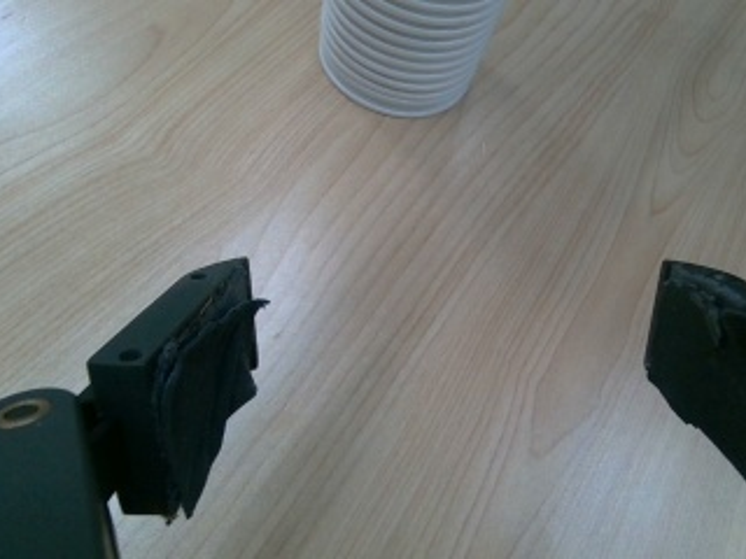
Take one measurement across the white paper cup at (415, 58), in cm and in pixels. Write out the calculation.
True size ≈ 6.9 cm
Edges: (320, 58), (481, 58)
Size in pixels = 481 - 320 = 161 px
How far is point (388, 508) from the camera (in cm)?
15.3
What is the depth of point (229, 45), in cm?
21.8
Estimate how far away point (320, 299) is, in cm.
17.7
